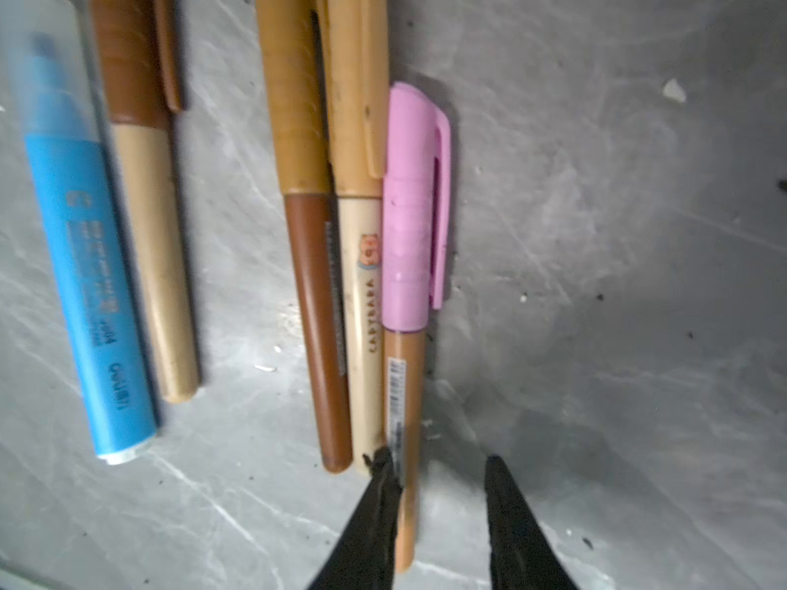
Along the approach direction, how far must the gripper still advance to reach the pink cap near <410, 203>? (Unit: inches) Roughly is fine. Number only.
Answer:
1
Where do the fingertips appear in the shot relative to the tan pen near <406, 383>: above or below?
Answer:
below
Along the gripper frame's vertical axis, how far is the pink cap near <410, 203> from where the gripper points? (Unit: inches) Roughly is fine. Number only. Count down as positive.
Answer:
-3
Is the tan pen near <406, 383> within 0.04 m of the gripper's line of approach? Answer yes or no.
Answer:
yes
